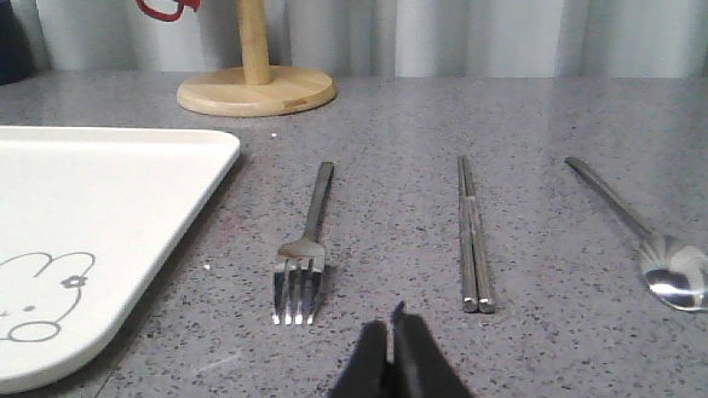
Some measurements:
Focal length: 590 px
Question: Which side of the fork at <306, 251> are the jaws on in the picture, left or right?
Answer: Right.

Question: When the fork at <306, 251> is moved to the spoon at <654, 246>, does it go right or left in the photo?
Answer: Right.

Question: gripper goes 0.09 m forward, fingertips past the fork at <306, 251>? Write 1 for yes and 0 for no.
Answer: 0

